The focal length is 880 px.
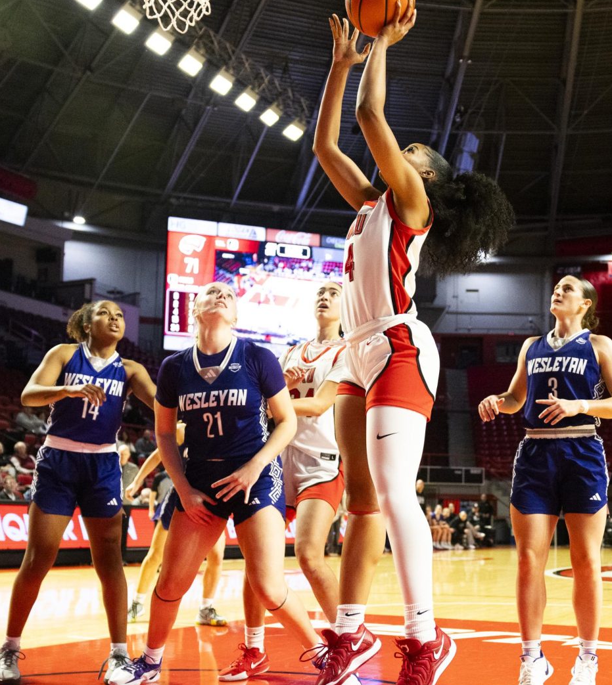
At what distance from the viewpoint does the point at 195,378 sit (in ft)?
14.5

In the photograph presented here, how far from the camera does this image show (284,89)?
891 inches

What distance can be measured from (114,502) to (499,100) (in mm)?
22450

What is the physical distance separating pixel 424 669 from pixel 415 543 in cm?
46

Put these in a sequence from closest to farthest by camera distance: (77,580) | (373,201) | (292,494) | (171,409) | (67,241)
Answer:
(373,201) < (171,409) < (292,494) < (77,580) < (67,241)

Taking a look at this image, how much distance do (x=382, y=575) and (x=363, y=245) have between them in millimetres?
10290

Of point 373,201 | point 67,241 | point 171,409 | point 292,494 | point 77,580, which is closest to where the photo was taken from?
point 373,201

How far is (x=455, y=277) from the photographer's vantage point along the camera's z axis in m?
32.4

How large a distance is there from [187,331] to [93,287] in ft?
20.2

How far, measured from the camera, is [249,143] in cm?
2681

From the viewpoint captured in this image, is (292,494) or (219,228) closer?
(292,494)

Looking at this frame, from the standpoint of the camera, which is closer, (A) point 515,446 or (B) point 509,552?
(B) point 509,552

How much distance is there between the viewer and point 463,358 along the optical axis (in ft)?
107

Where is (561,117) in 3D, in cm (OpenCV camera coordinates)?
(699, -616, 2416)

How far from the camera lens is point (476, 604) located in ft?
29.3

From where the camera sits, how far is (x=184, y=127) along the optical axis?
25.9 m

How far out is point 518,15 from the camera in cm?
2187

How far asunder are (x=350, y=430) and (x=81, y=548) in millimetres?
10065

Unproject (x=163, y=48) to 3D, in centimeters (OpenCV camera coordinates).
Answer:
(-296, -610, 1832)

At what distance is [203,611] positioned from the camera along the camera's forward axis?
714 cm

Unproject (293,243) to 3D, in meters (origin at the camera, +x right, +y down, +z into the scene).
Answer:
(-0.34, -2.70, 23.98)

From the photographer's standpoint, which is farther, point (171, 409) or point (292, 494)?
point (292, 494)

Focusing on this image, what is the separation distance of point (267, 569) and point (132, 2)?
1589 centimetres
